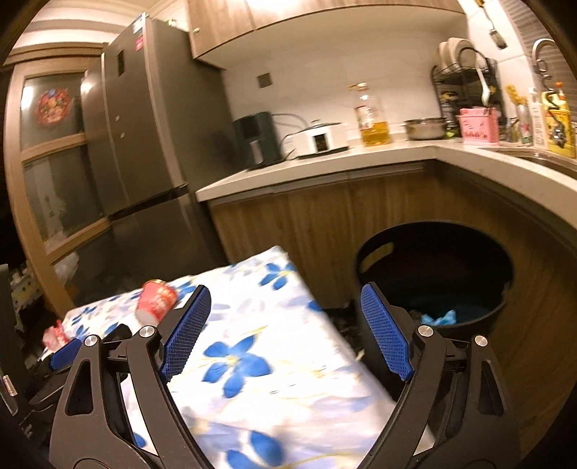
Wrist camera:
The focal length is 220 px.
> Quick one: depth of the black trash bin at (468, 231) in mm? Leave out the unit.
252
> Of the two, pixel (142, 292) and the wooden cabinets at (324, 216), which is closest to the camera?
pixel (142, 292)
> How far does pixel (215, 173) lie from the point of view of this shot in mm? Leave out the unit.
1070
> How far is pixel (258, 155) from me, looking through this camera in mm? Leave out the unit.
1071
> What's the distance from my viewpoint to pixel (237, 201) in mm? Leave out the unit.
904
